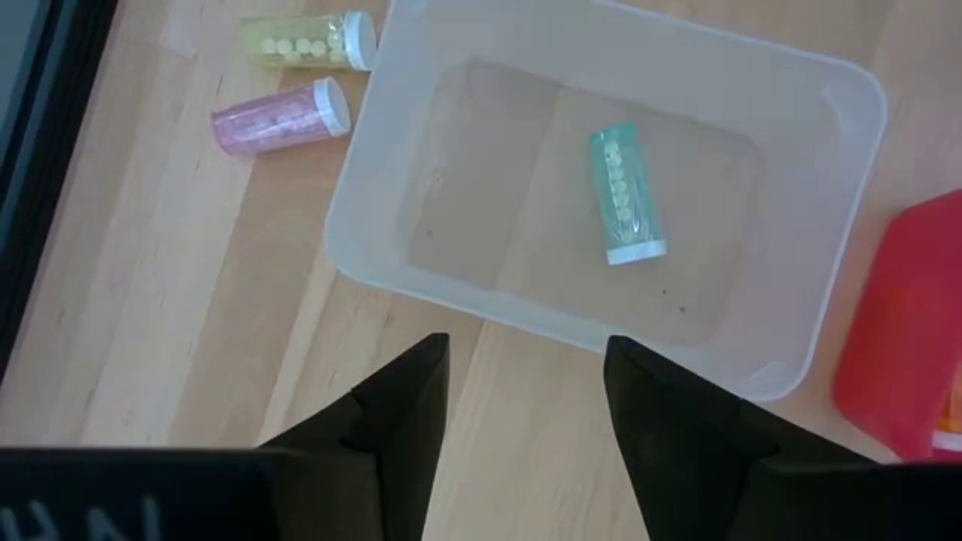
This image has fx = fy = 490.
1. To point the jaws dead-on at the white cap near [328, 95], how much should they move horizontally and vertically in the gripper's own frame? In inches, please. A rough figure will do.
Left by 3 inches / up by 2 inches
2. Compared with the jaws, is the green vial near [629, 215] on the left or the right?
Right
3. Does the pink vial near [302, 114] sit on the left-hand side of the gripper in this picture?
Yep
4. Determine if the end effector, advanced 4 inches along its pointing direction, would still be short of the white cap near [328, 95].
Yep
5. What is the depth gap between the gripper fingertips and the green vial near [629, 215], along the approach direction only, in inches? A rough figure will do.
5 inches
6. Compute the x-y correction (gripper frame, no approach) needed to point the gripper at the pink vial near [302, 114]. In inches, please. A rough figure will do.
Left by 4 inches / up by 2 inches
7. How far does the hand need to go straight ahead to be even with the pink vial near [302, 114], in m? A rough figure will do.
0.15 meters
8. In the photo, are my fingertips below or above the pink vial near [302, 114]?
Below
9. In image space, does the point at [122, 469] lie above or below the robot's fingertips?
Below
